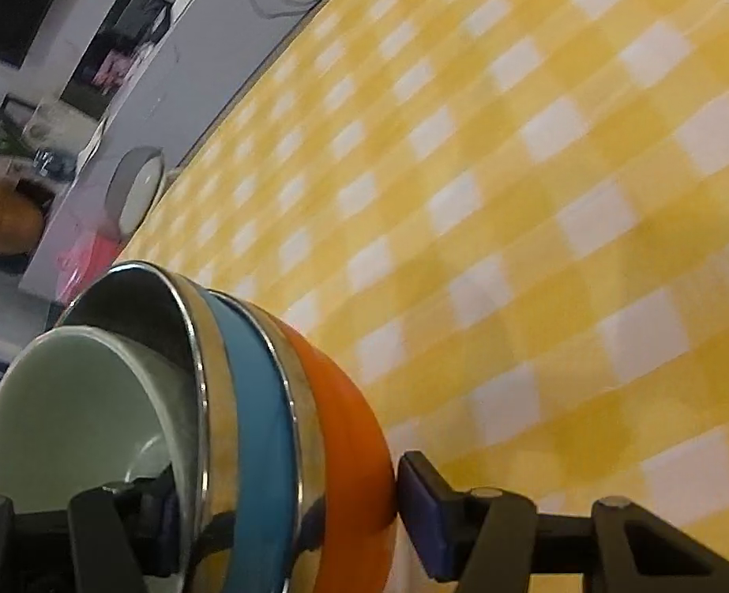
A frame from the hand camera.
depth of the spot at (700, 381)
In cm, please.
17.3 cm
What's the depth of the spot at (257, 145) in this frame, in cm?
49.2 cm
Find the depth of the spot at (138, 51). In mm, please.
1793 mm
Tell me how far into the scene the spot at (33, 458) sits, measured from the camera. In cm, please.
15.1 cm
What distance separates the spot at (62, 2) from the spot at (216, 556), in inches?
81.6 in
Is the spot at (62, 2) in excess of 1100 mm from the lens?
yes
